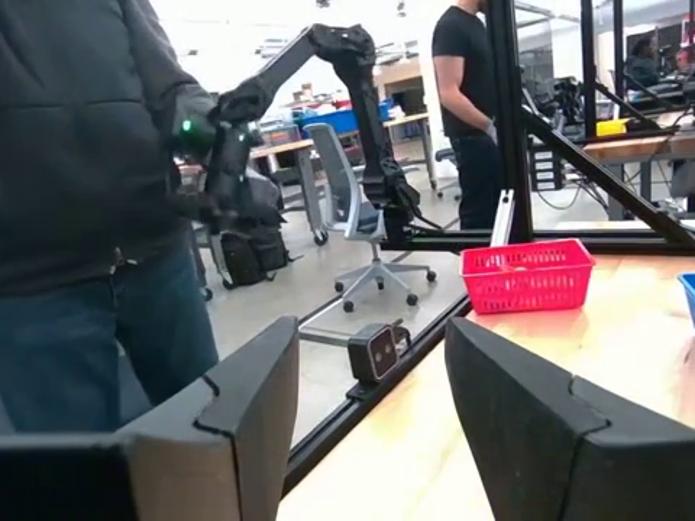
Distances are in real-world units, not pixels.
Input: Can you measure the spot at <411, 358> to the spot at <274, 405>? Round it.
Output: Roughly 43 cm.
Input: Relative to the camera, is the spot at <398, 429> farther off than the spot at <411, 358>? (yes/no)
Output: No
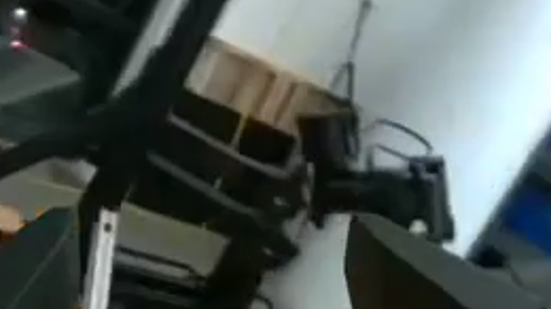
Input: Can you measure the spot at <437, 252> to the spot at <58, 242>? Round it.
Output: Roughly 5 cm.
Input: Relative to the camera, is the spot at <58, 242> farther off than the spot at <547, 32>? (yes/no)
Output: No
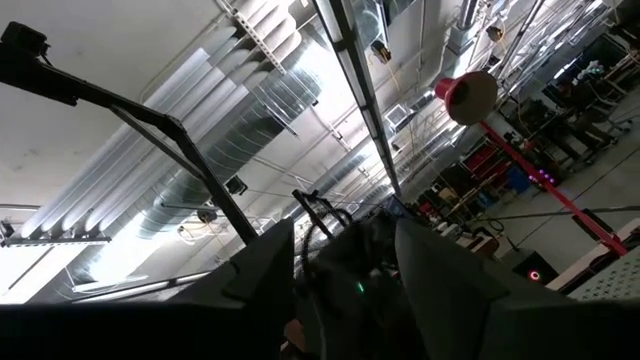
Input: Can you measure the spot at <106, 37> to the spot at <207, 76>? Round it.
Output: Roughly 56 cm.
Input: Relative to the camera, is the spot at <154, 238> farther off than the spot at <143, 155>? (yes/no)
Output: Yes
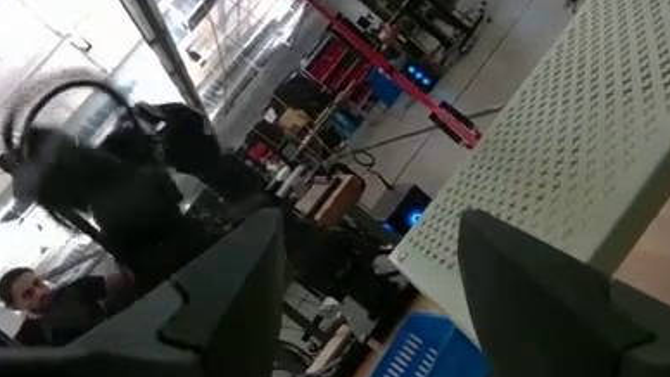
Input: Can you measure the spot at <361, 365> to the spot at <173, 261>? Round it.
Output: Roughly 42 cm.
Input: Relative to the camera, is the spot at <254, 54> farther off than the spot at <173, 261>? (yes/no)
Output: Yes
